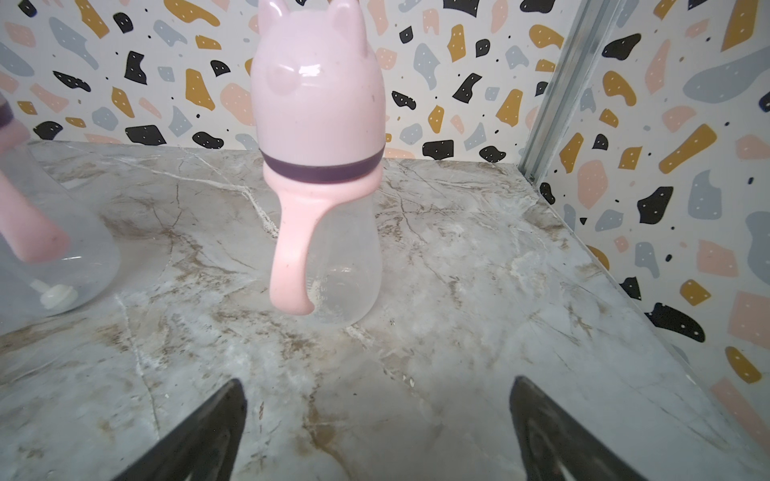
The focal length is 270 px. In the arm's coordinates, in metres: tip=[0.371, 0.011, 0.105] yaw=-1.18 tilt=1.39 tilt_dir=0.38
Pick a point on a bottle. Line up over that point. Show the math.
Bottle: pixel (317, 75)
Where the gripper would land: (371, 475)
Error right in the image ≈ -0.031 m
Error up in the image ≈ 0.079 m
Image right, in the arm's axes = (cos(yaw), sin(yaw)) = (cos(-1.18), sin(-1.18)) = (0.381, -0.925)
Image up, in the arm's axes = (-sin(yaw), cos(yaw)) = (0.925, 0.381)
Move = error right × image right + error up × image up = -0.031 × (0.381, -0.925) + 0.079 × (0.925, 0.381) = (0.061, 0.059) m
New position = tip + move = (0.371, 0.011) + (0.061, 0.059) = (0.432, 0.070) m
Length of the move = √(0.061² + 0.059²) = 0.085 m
Lined up before moving (within 0.02 m)? 0.085 ≥ 0.02, so no
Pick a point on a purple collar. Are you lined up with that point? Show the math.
Purple collar: pixel (314, 174)
Where the gripper would land: (371, 475)
Error right in the image ≈ -0.035 m
Error up in the image ≈ 0.074 m
Image right, in the arm's axes = (cos(yaw), sin(yaw)) = (cos(-1.18), sin(-1.18)) = (0.381, -0.925)
Image up, in the arm's axes = (-sin(yaw), cos(yaw)) = (0.925, 0.381)
Move = error right × image right + error up × image up = -0.035 × (0.381, -0.925) + 0.074 × (0.925, 0.381) = (0.055, 0.061) m
New position = tip + move = (0.371, 0.011) + (0.055, 0.061) = (0.426, 0.072) m
Length of the move = √(0.055² + 0.061²) = 0.082 m
Lined up (within 0.02 m)? 0.082 ≥ 0.02, so no
